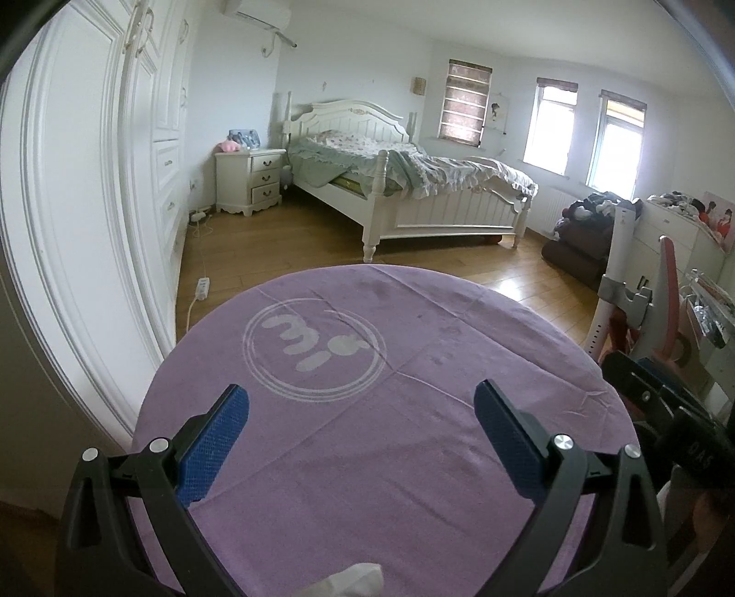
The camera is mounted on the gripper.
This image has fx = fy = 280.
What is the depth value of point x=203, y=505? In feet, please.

0.5 ft

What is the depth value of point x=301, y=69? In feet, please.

7.7 ft

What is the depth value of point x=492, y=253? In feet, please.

7.5 ft

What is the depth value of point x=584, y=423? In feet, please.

0.7 ft

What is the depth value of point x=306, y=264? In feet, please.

5.5 ft

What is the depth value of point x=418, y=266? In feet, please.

6.0 ft

